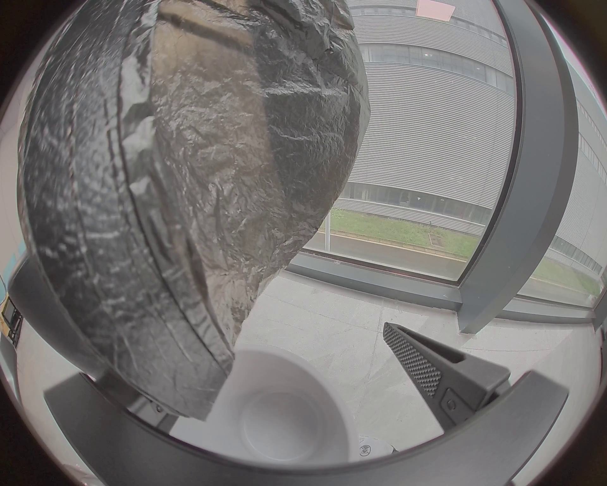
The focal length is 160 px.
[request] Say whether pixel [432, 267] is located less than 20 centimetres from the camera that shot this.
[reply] no
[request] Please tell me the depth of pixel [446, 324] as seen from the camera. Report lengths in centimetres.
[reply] 37.5 centimetres
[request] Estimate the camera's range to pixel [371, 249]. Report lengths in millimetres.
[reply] 566 millimetres
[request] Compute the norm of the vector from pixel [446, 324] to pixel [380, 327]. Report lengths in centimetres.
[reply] 22.6 centimetres
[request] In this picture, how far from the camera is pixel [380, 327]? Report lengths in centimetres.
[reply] 41.8 centimetres
